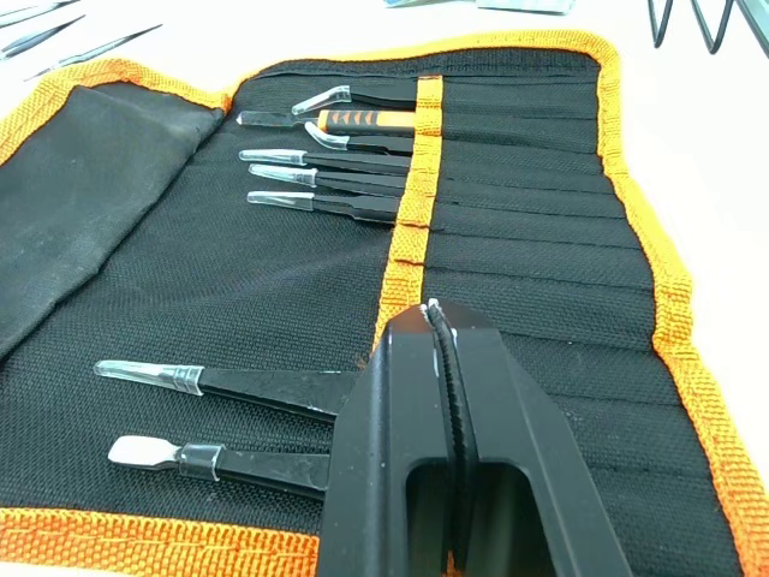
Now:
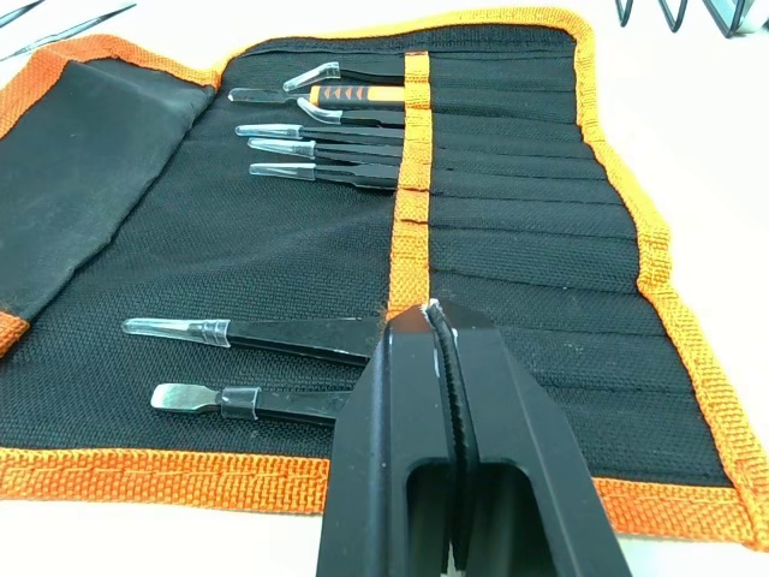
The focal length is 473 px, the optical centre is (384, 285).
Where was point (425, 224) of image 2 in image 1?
[421, 265]
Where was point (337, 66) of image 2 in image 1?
[347, 90]
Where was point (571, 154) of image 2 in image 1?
[588, 188]
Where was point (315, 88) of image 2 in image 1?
[324, 112]
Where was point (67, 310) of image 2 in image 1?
[42, 347]
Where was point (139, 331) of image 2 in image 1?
[111, 373]
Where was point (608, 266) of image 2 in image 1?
[620, 319]
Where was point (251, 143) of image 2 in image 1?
[253, 169]
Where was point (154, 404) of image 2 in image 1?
[112, 457]
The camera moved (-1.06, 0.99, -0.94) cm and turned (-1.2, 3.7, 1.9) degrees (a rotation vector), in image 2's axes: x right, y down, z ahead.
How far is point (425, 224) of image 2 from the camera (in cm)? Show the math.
Same point in image 1: (421, 265)
Lens distortion: small
With the camera's turn undone = (421, 265) rotated by (1.2, -3.7, -1.9) degrees = (390, 254)
Parallax in x = 390 - 425 = -35 px
Pixels from centre = 390 - 384 = 6 px
Depth = (focal length × move right - pixels from centre × move ahead) / parallax = (473 × (-1.06) - 6 × (-0.94)) / (-35) = (-501.38 - (-5.64)) / (-35) = -495.74 / (-35) = 14.2 cm
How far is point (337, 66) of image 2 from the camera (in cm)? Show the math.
Same point in image 1: (347, 90)
Lens distortion: small
With the camera's turn undone = (347, 90) rotated by (1.2, -3.7, -1.9) degrees = (309, 79)
Parallax in x = 309 - 337 = -28 px
Pixels from centre = 309 - 384 = -75 px
Depth = (focal length × move right - pixels from centre × move ahead) / parallax = (473 × (-1.06) - (-75) × (-0.94)) / (-28) = (-501.38 - 70.5) / (-28) = -571.88 / (-28) = 20.4 cm
